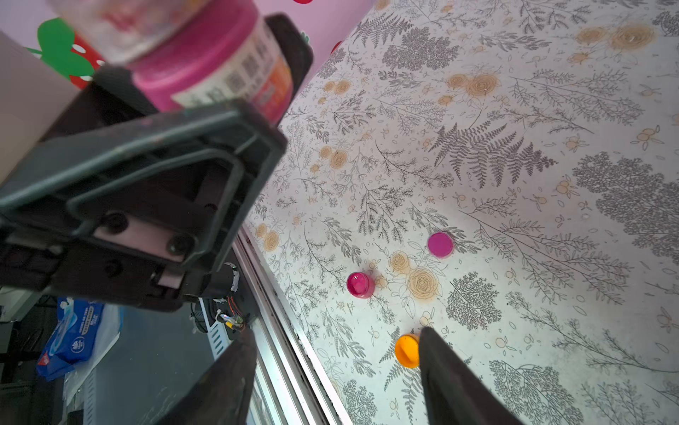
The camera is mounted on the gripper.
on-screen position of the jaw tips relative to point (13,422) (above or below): Above.
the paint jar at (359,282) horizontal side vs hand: Right.
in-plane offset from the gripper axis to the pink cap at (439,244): Right 137 millimetres and down 93 millimetres.
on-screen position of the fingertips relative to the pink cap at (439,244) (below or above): Below.
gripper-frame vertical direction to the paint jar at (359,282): Down.
